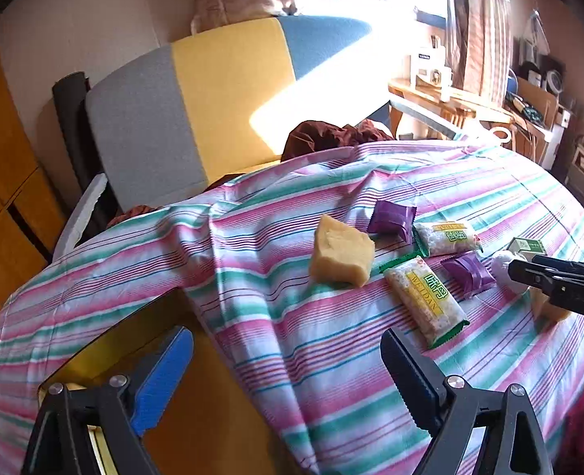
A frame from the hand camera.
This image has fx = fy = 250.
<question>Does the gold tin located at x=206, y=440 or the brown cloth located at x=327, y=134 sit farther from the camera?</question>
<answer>the brown cloth</answer>
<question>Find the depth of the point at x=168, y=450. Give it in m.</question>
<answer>0.15 m</answer>
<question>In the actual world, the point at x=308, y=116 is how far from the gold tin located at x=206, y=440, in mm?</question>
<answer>924 mm</answer>
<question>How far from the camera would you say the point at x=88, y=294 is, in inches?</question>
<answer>12 in</answer>
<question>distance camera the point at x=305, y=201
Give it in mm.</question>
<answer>368 mm</answer>
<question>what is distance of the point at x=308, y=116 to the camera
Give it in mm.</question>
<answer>828 mm</answer>
